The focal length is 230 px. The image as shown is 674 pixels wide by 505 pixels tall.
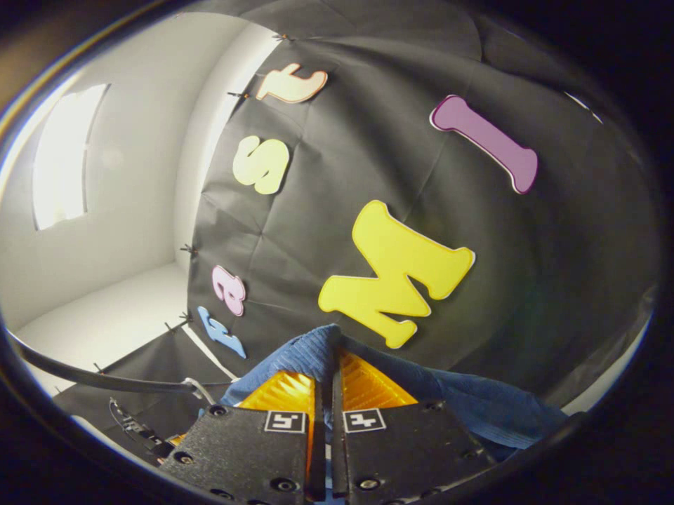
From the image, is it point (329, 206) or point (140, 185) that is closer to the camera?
point (329, 206)

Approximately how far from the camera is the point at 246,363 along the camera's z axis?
33.21 inches

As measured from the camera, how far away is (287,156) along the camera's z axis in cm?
57.7

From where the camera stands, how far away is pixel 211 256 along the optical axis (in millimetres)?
818

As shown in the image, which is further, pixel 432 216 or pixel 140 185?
pixel 140 185

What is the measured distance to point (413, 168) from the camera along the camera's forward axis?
435 millimetres

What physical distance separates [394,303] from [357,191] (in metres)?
0.307

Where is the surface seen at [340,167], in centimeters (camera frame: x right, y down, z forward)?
(1.0, -23.2, 51.2)

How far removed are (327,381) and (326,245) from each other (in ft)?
1.561

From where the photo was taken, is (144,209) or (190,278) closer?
(190,278)

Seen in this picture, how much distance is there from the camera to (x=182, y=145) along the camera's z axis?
1459 millimetres

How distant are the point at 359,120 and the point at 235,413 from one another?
60.2cm

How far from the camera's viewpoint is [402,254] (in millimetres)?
473

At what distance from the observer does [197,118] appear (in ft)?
4.248

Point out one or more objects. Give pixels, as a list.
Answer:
- blue garment (478, 406)
- black rail (84, 375)

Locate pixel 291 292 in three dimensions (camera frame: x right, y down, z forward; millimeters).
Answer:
(-132, 135, 644)

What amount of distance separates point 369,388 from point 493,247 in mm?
439

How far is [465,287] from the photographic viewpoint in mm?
427
